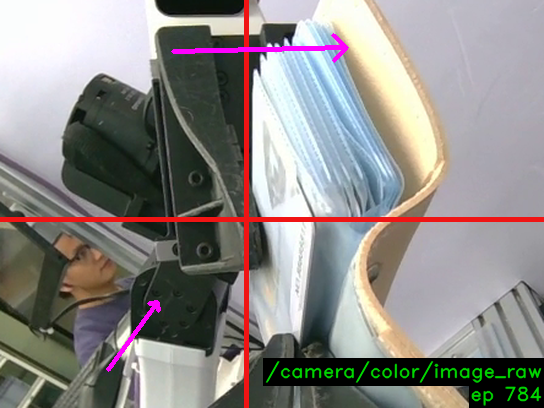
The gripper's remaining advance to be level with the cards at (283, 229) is 0.7 in.
